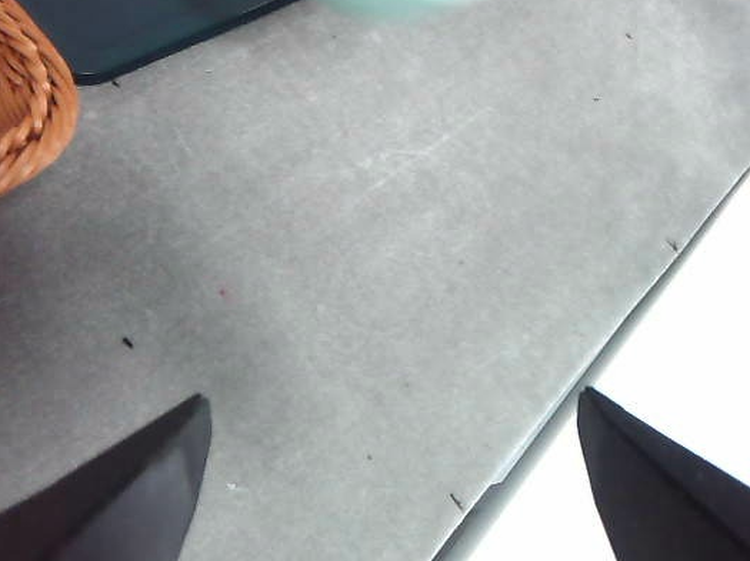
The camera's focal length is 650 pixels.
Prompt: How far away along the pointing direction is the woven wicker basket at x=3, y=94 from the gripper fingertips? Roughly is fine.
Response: 5 inches

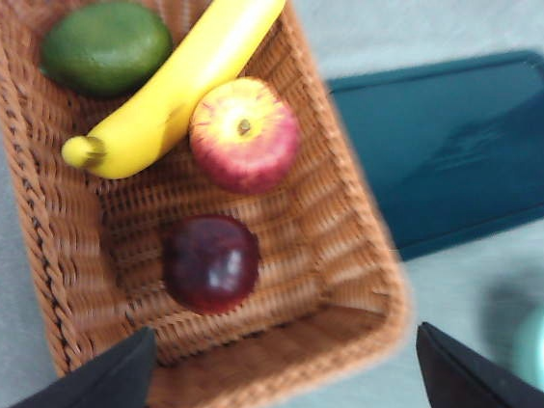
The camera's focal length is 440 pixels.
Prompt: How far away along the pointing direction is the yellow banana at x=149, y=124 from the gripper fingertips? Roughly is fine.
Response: 7 inches

